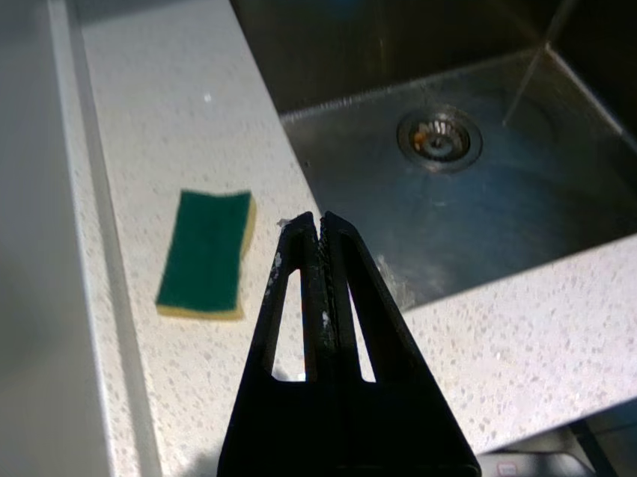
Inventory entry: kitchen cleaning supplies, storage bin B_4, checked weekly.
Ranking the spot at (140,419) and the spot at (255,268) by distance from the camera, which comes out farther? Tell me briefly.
Looks like the spot at (255,268).
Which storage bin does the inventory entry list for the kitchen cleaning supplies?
B_4
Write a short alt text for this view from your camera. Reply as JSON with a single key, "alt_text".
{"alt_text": "A black gripper pointing over a speckled pale counter with a green and yellow sponge beside a metal sink"}
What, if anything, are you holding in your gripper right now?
Nothing that can be seen.
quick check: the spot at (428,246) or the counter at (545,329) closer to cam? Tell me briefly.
the counter at (545,329)
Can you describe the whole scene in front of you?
I'm looking down at a pale, speckled counter next to a dark metal sink with a round drain. A sponge with a green top and yellow underside lies on the counter to the left of the sink. My black gripper reaches in from the bottom of the view.
